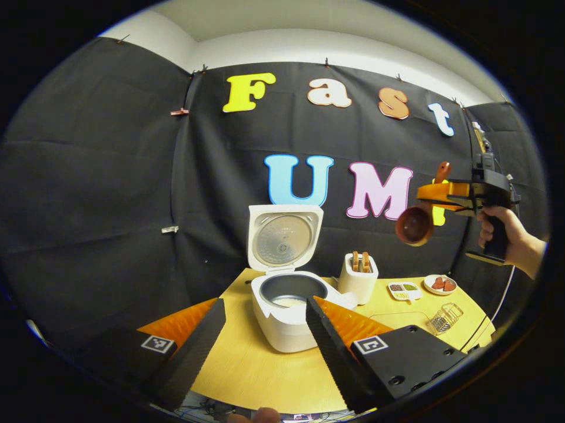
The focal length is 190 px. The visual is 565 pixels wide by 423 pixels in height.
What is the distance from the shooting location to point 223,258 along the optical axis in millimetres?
975

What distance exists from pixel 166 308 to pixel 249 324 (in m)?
0.619

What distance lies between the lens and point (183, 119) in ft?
2.800

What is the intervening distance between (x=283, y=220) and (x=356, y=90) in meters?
0.908

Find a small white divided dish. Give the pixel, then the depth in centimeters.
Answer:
[404, 289], 64.7 centimeters

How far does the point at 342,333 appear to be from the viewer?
0.271 ft

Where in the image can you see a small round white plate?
(439, 285)

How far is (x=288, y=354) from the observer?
0.363m

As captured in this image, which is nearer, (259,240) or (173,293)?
(259,240)

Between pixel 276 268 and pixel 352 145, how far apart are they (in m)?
0.732

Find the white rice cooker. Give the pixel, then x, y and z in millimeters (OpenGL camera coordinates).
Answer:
(286, 317), at (14, -257, -343)

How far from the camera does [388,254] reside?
2.737 ft

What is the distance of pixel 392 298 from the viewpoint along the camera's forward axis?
24.35 inches

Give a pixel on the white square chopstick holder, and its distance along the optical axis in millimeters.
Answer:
[358,278], 588 millimeters

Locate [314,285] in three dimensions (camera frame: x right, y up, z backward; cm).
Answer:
(11.0, -27.3, -56.9)

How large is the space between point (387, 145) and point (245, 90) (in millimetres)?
826

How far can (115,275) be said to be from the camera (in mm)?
501

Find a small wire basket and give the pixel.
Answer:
(445, 318)

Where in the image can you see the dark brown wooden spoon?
(416, 223)

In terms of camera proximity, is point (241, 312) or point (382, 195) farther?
point (382, 195)

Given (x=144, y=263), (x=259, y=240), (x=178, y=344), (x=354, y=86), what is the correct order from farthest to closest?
(x=354, y=86) → (x=144, y=263) → (x=259, y=240) → (x=178, y=344)

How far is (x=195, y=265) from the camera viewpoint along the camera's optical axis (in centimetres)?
94.3

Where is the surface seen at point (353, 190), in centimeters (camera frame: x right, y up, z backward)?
(34.8, 11.6, -87.0)
